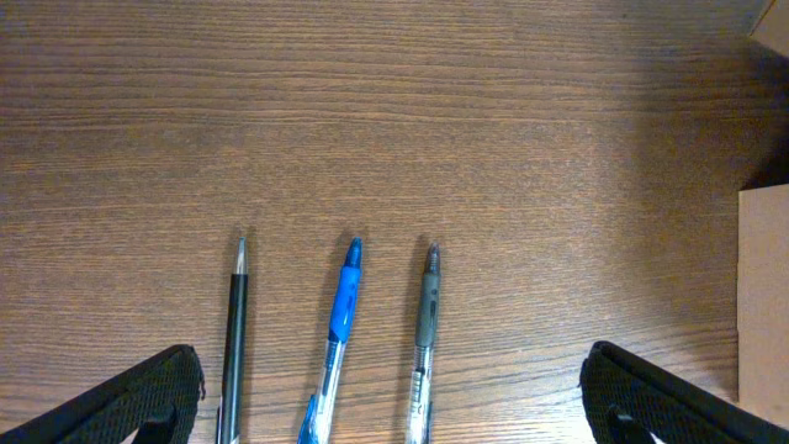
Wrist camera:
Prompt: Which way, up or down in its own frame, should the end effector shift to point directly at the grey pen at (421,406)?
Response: down

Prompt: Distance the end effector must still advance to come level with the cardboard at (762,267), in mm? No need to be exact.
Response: 129 mm

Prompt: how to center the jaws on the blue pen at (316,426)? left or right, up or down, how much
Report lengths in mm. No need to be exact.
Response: left 42 mm / down 122 mm

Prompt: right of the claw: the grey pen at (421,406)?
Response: yes

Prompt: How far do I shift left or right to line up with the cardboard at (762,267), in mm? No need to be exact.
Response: right 217 mm

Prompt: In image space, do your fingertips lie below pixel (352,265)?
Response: yes

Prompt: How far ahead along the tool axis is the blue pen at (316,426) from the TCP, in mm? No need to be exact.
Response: 75 mm

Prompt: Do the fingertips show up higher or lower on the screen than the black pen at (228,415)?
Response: higher

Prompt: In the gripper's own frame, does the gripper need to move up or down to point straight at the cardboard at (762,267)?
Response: down

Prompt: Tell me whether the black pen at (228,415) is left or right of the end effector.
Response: left

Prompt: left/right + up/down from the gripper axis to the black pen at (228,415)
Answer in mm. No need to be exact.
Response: left 89 mm / down 113 mm

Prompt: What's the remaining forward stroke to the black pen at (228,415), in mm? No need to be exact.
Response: 75 mm

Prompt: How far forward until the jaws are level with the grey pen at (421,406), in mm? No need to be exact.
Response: 83 mm

